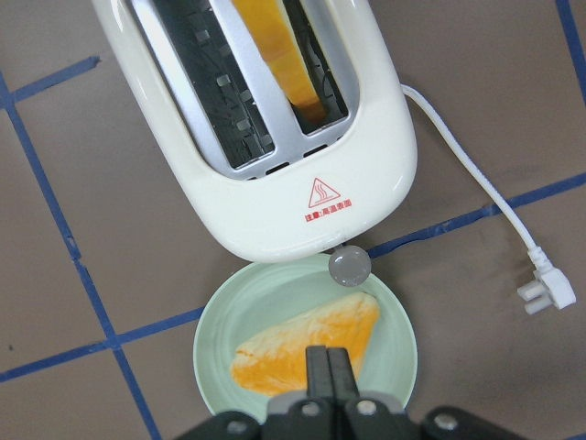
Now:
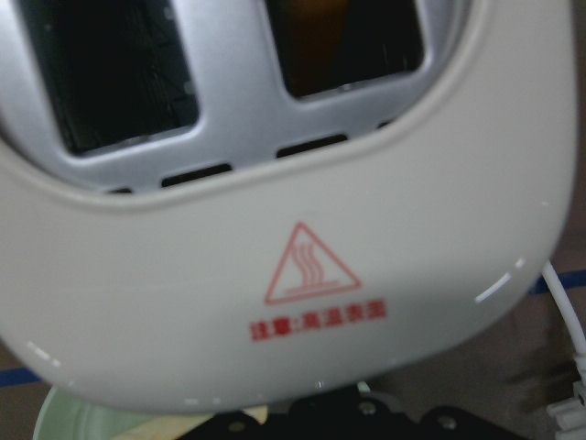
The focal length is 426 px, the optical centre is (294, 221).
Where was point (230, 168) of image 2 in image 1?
[288, 163]
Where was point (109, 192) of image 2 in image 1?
[248, 179]
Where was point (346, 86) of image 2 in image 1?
[323, 127]
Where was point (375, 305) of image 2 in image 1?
[347, 202]
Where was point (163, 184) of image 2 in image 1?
[266, 173]
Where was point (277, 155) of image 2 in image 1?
[304, 156]
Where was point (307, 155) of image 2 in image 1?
[314, 154]
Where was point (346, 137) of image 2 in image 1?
[327, 145]
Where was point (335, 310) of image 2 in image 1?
[333, 206]
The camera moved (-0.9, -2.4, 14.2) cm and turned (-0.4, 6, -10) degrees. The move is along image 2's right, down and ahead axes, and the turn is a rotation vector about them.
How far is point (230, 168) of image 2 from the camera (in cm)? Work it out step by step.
In image 1: (288, 163)
Lens distortion: small
Without the rotation = (288, 163) rotated by (0.4, -6, 10) degrees = (254, 156)
Parallax in x = 254 - 230 = 24 px
Pixels from centre = 254 - 294 = -40 px
Depth = (focal length * move right - pixels from centre * move ahead) / parallax = (426 * (-0.9) - (-40) * 14.2) / 24 = (-383.4 - (-568)) / 24 = 184.6 / 24 = 7.7 cm
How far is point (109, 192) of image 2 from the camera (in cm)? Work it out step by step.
In image 1: (248, 179)
Lens distortion: small
Without the rotation = (248, 179) rotated by (0.4, -6, 10) degrees = (211, 164)
Parallax in x = 211 - 109 = 102 px
Pixels from centre = 211 - 294 = -83 px
Depth = (focal length * move right - pixels from centre * move ahead) / parallax = (426 * (-0.9) - (-83) * 14.2) / 102 = (-383.4 - (-1178.6)) / 102 = 795.2 / 102 = 7.8 cm
